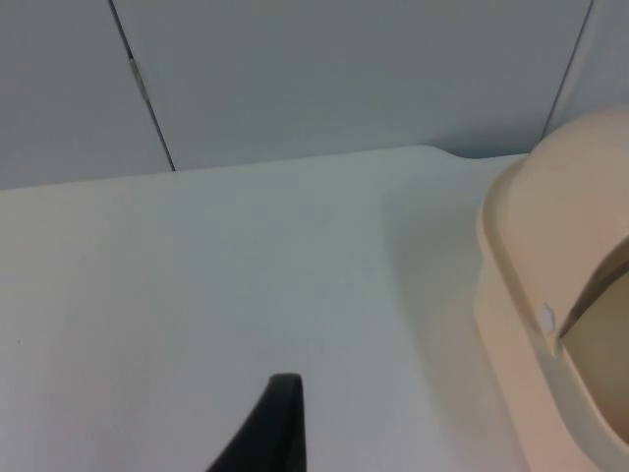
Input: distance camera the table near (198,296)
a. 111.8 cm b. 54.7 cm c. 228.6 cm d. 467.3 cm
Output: b. 54.7 cm
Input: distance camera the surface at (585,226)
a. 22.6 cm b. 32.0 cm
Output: b. 32.0 cm
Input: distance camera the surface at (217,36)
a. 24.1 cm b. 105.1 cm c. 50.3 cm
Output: c. 50.3 cm
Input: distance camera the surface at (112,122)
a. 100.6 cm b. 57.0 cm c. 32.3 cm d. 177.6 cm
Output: b. 57.0 cm
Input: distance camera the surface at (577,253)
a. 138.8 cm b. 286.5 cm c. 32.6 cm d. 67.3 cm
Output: c. 32.6 cm
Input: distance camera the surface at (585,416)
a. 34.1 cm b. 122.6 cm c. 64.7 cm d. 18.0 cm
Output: a. 34.1 cm
